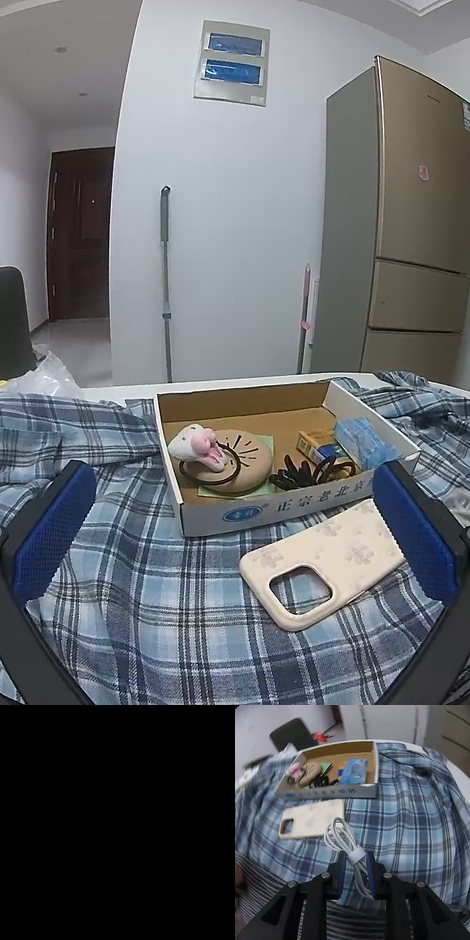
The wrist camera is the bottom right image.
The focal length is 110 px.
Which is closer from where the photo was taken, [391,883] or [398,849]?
[391,883]

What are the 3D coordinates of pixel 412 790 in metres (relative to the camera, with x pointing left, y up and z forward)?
(-0.128, 0.069, 0.207)

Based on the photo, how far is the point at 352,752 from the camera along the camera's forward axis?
289mm

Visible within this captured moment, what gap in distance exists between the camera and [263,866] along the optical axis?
17.9cm

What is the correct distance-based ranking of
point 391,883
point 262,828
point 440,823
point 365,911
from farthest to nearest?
point 262,828, point 440,823, point 365,911, point 391,883

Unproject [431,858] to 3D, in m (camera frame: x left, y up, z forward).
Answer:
(-0.131, -0.059, 0.143)

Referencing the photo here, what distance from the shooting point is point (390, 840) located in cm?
16.6

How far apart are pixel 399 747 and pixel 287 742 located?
3.292 ft

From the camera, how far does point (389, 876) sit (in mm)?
73

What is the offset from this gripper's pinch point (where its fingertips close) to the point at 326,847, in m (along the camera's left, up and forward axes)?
(0.047, -0.003, 0.053)

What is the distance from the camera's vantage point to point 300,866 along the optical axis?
0.565ft

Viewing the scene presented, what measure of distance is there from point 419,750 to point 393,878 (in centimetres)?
43.6

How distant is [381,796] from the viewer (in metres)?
0.212

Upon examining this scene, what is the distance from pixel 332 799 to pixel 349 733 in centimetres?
132.4

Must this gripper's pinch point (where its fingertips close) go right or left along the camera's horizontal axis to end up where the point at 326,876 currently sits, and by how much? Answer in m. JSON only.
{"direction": "left", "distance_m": 0.023}

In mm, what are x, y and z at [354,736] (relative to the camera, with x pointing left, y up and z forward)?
(-20, 1059, 1073)

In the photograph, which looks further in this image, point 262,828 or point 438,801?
point 262,828

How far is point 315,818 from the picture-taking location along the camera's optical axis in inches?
7.86

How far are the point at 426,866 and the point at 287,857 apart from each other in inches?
9.87

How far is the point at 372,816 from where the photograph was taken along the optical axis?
19.6 centimetres

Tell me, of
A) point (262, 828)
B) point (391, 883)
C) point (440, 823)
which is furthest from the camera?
point (262, 828)

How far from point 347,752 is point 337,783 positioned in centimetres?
15.2

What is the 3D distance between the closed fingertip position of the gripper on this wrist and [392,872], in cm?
6.8

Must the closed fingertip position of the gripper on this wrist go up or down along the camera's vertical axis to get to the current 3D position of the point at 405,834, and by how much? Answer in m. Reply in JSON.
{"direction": "up", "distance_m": 0.021}

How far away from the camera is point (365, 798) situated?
215 millimetres

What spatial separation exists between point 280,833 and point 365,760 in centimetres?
23.6

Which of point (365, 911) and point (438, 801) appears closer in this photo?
point (365, 911)
